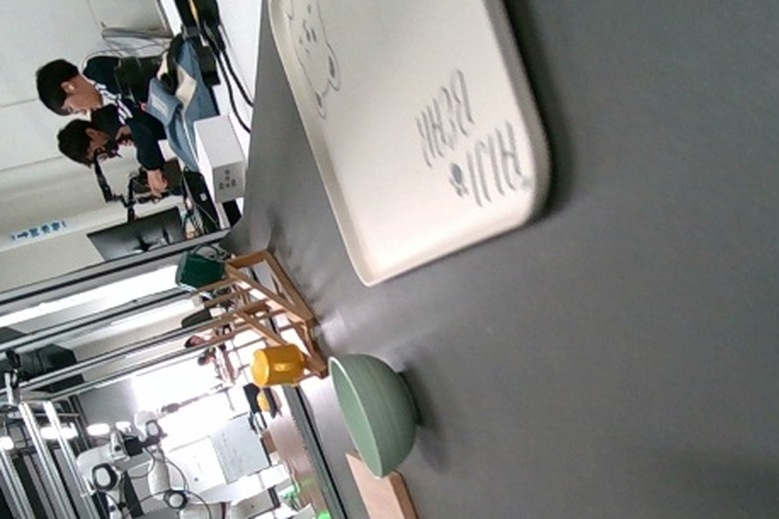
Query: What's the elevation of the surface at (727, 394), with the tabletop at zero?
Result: 0 mm
